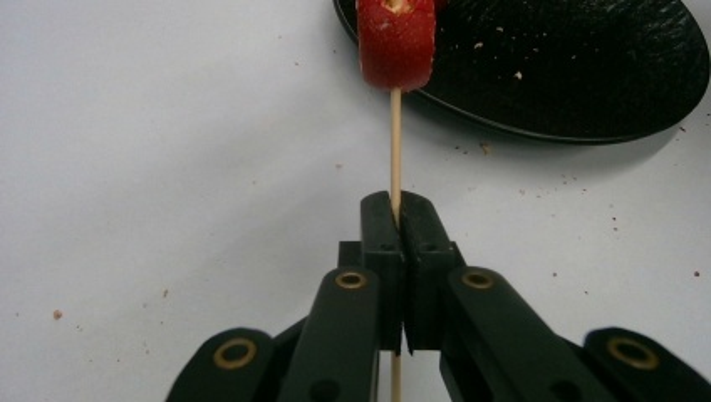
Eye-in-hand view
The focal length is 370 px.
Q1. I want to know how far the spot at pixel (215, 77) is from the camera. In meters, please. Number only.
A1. 0.184

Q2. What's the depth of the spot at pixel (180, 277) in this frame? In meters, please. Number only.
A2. 0.134

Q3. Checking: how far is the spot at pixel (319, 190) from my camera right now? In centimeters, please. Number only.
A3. 15.7

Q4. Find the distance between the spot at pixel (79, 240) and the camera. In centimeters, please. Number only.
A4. 13.7

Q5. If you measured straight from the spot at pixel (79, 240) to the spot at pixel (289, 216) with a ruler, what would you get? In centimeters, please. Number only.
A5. 7.9

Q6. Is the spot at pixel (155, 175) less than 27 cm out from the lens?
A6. Yes

